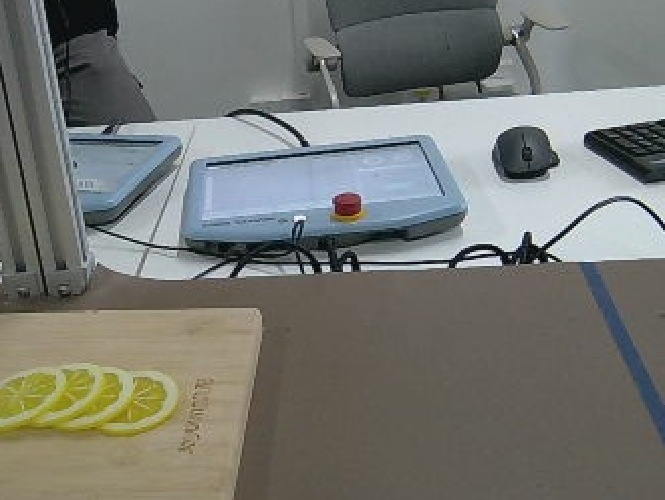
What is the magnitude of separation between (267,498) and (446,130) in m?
0.836

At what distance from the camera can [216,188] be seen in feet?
3.497

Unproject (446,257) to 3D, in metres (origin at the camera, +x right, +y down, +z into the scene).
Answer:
(0.112, 0.007, 0.949)

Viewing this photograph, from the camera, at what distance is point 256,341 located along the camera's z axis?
0.611 meters

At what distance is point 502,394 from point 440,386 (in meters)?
0.037

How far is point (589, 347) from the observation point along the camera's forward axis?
61.4 cm

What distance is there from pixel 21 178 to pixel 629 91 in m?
0.965

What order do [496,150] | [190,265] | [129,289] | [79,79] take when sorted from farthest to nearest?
1. [79,79]
2. [496,150]
3. [190,265]
4. [129,289]

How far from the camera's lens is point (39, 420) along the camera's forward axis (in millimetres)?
525

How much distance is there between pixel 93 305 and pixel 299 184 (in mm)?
431

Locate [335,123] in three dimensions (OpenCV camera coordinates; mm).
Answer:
(4, -175, 1300)

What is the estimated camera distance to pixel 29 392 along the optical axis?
0.549 metres

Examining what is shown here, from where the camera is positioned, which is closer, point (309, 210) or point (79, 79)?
point (309, 210)

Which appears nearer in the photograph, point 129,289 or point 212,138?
point 129,289

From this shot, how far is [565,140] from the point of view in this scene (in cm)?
120.7

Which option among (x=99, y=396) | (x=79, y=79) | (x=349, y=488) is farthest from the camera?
(x=79, y=79)

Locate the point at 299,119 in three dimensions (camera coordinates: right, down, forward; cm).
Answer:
(-4.8, -18.5, 132.6)

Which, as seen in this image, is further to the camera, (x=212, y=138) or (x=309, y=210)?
(x=212, y=138)

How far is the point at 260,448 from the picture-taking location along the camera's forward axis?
1.762ft

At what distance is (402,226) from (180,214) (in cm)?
27.2

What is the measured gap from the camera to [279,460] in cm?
52.8

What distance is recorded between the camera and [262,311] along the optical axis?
67.1 cm

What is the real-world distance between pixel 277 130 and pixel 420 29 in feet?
3.676
